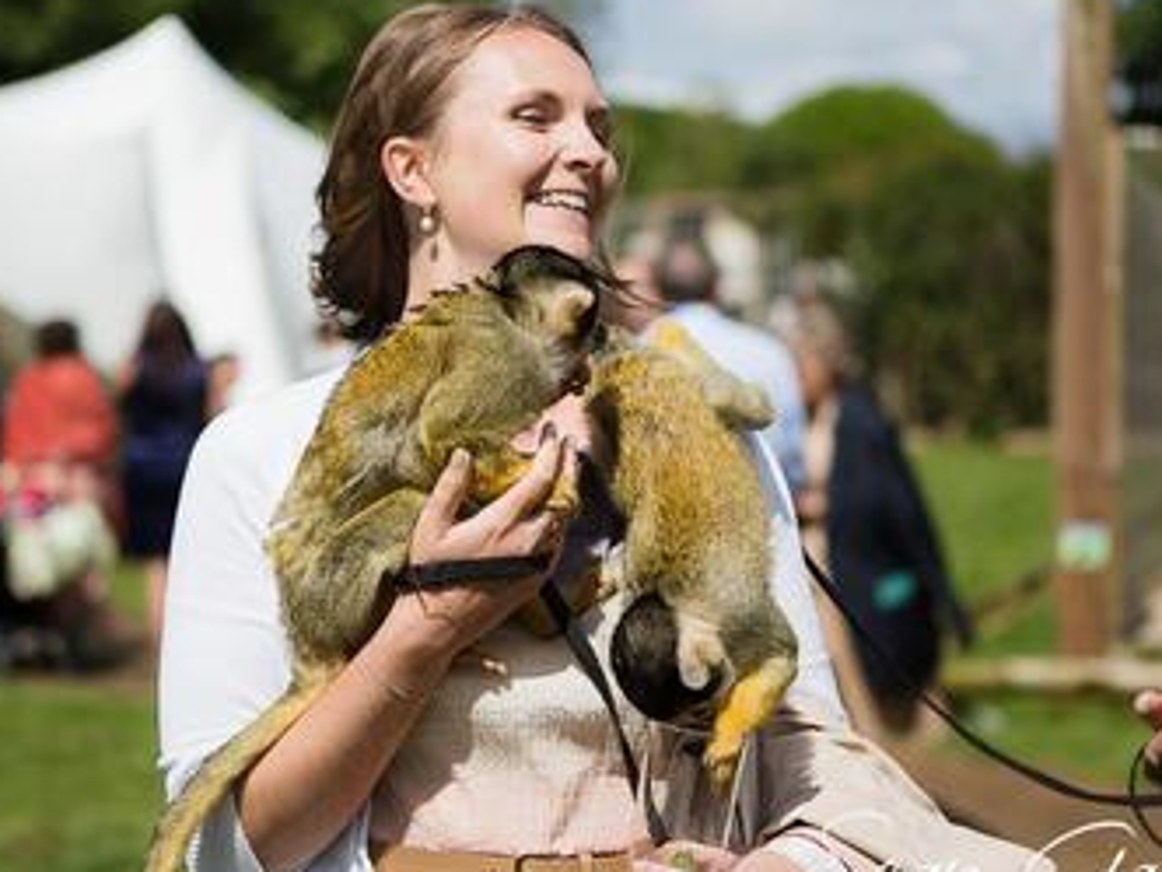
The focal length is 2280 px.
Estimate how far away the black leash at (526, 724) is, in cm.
236.1
